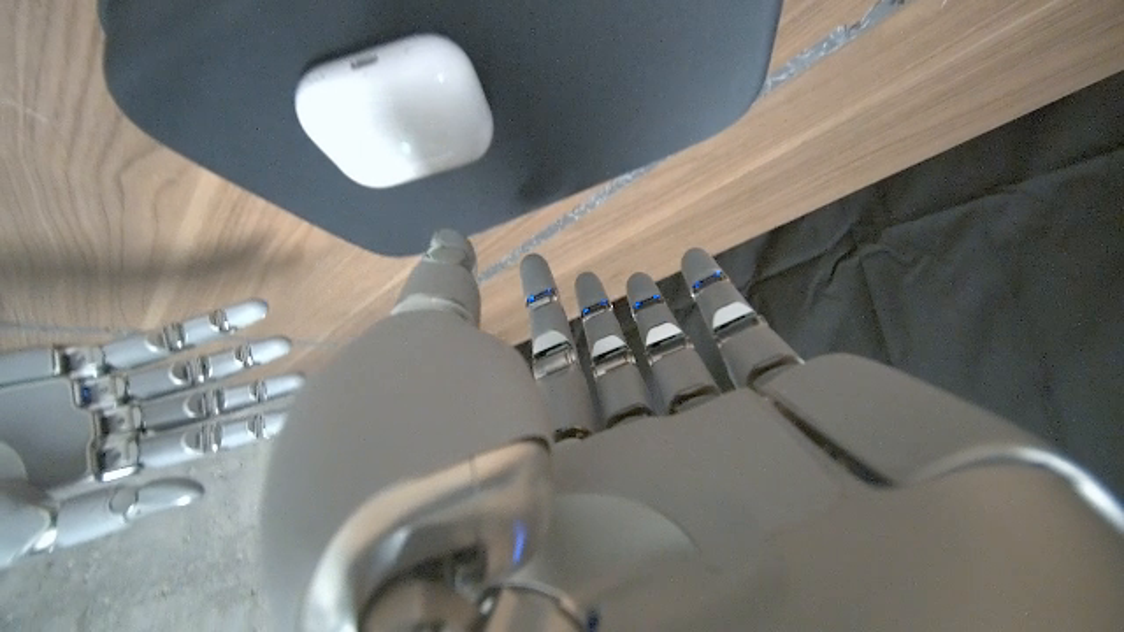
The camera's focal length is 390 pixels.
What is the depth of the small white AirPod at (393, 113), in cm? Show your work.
True size ≈ 5.8 cm
Edge pixels: (312, 139), (479, 87)
Apparent size = √((479 - 312)² + (139 - 87)²) = 175 px
Distance from the camera = focal length × true size / apparent size = 390 × 5.8 / 175 = 12.9 cm
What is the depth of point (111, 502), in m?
0.204
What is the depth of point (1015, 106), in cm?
36.5
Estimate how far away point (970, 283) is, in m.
0.403
